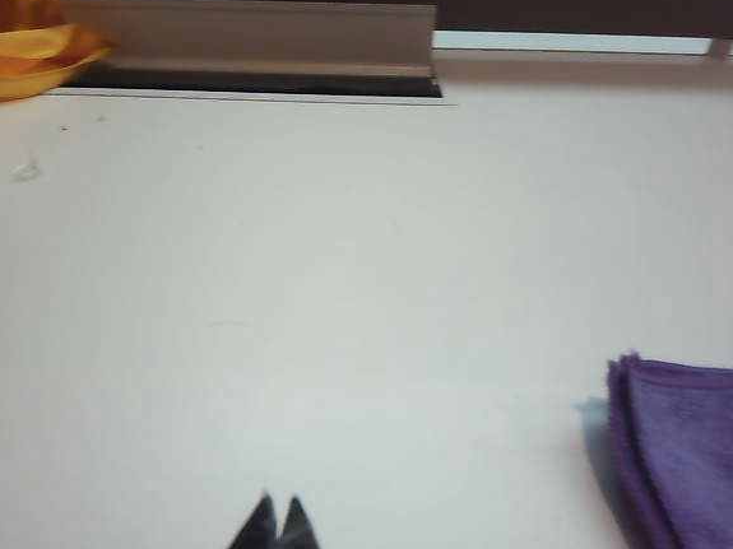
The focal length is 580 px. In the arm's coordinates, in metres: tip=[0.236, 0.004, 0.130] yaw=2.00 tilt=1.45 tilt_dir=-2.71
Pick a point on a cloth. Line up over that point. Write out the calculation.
Cloth: at (672, 410)
Going straight down, the gripper lands: below the picture
Error right in the picture ≈ 0.141 m
Error up in the picture ≈ 0.109 m
Picture right, in the arm's axes = (cos(yaw), sin(yaw)) = (cos(2.00), sin(2.00)) = (-0.416, 0.909)
Picture up, in the arm's axes = (-sin(yaw), cos(yaw)) = (-0.909, -0.416)
Move = error right × picture right + error up × picture up = 0.141 × (-0.416, 0.909) + 0.109 × (-0.909, -0.416) = (-0.158, 0.083) m
Target = tip + move = (0.236, 0.004) + (-0.158, 0.083) = (0.078, 0.087) m
Length of the move = √((-0.158)² + 0.083²) = 0.178 m
Lined up to begin with (within 0.02 m)? 0.178 ≥ 0.02, so no
